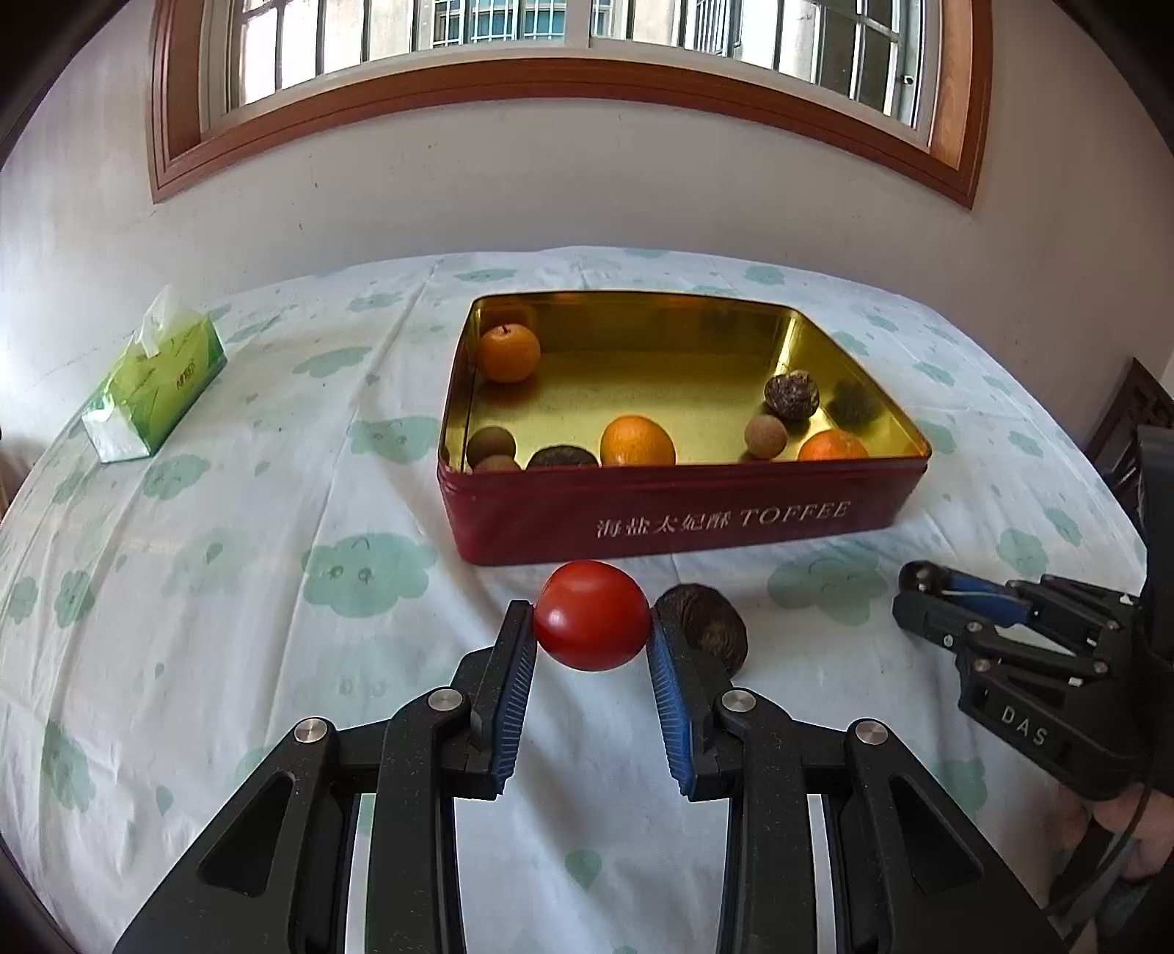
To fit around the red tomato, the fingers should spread 0.029m.
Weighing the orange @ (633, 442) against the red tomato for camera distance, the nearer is the red tomato.
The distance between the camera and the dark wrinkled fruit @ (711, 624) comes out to 0.143m.
